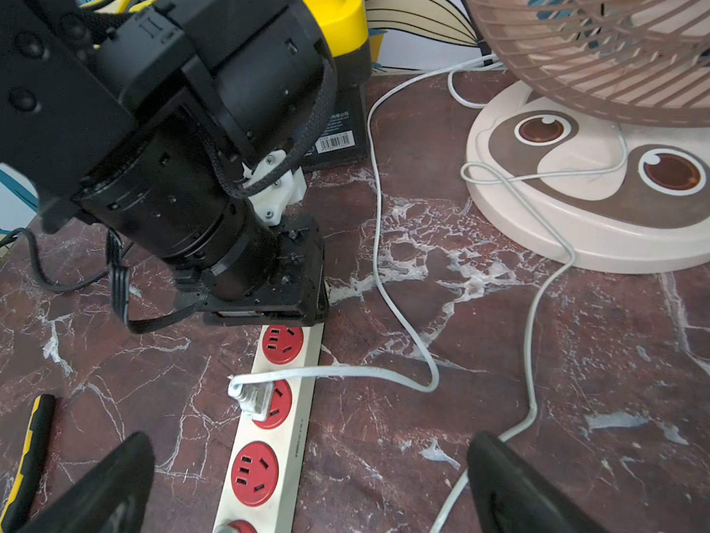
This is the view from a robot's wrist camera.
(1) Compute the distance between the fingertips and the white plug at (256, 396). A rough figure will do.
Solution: ~16 centimeters
